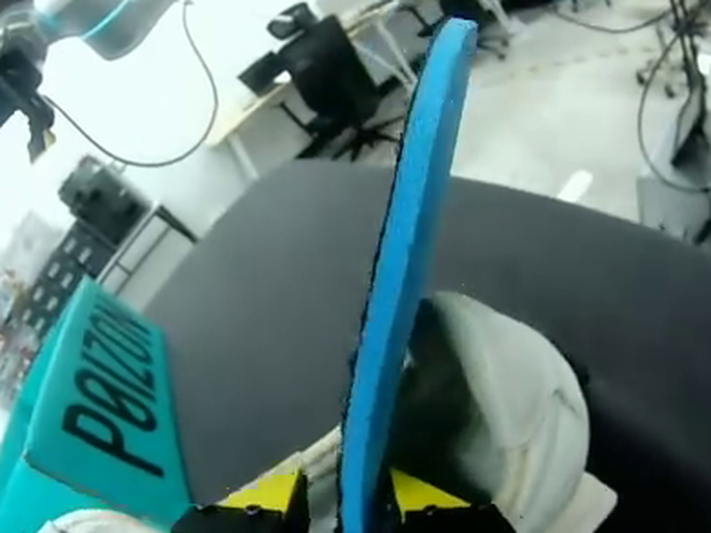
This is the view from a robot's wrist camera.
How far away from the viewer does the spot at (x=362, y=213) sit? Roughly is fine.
42 centimetres

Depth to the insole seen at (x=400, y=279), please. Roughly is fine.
8 centimetres

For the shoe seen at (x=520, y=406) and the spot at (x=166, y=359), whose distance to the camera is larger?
the spot at (x=166, y=359)

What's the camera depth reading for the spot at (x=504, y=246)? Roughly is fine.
26 centimetres

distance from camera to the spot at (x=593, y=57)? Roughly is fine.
189 centimetres

